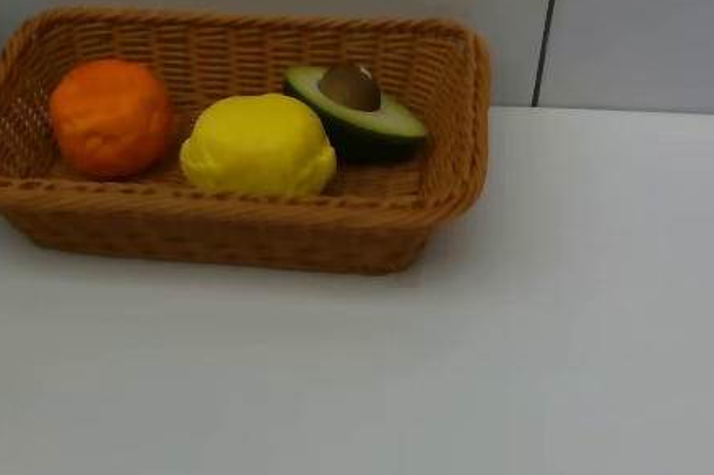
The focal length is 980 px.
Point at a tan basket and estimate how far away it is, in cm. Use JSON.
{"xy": [374, 218], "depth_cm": 48.7}
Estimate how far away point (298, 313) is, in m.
0.537
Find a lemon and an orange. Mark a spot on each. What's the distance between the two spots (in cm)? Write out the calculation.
Lemon: pixel (262, 145), depth ~ 53.0 cm
Orange: pixel (111, 113), depth ~ 56.4 cm
Difference across the image ~ 9.1 cm
Depth difference = 56.4 - 53.0 = 3.4 cm
Straight-line distance = sqrt(difference across the image**2 + depth difference**2) = sqrt(9.1**2 + 3.4**2) = 9.7 cm
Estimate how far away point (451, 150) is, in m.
0.551
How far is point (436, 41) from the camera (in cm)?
60.9
